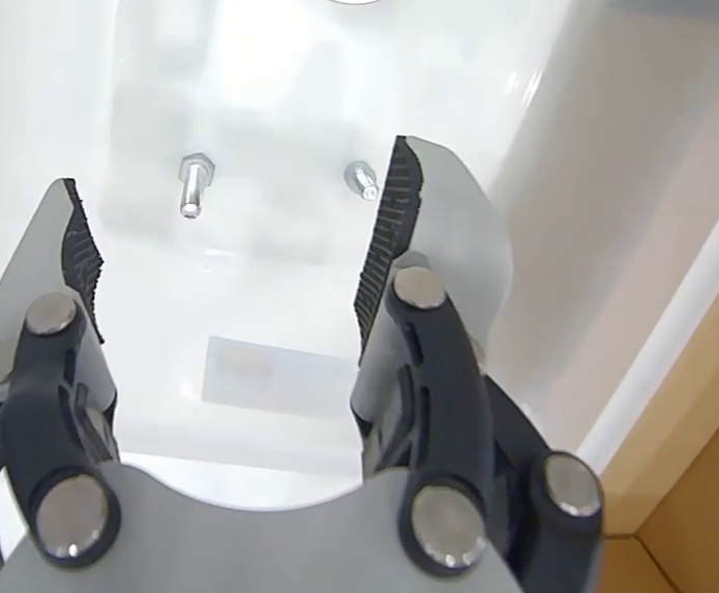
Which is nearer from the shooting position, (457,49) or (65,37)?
(65,37)

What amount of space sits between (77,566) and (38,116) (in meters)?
0.178

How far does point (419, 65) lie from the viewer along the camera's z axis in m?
0.189

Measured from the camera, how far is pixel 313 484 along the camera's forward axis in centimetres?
32.5

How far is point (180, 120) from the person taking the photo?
0.182 m

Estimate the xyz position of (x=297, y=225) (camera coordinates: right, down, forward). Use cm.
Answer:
(-3.0, -3.0, 22.0)

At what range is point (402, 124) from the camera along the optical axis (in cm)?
20.2

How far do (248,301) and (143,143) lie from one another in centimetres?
9.1

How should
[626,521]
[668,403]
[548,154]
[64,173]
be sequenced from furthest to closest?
[626,521]
[668,403]
[548,154]
[64,173]

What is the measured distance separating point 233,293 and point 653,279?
164 millimetres

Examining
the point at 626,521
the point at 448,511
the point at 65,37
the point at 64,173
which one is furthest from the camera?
the point at 626,521

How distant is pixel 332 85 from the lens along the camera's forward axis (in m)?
0.186

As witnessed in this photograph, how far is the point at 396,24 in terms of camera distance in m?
0.178

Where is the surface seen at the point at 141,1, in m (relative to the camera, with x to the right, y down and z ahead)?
(-0.080, -0.105, 0.153)

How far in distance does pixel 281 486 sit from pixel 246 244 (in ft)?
0.553

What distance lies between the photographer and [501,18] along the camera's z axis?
0.606 feet

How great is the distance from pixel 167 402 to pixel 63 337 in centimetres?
20.2

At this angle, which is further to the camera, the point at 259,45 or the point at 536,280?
the point at 536,280

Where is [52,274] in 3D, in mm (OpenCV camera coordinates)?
(-60, -3, 89)

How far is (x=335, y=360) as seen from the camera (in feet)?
0.657

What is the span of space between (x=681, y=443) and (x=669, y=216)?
26.4 cm

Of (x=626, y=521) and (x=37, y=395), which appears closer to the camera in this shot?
(x=37, y=395)

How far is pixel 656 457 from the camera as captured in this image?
368 millimetres
